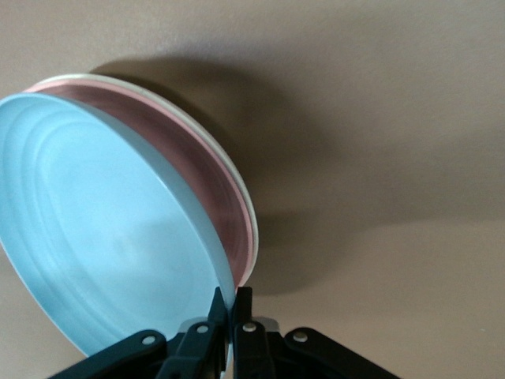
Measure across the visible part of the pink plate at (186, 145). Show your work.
True size ≈ 13.3 cm
Edges: (76, 74), (257, 242)
Size in the image = √((257 - 76)² + (242 - 74)²) = 247 px
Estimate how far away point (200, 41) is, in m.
0.170
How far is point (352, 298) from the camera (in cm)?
23.7
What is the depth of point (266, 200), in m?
0.213
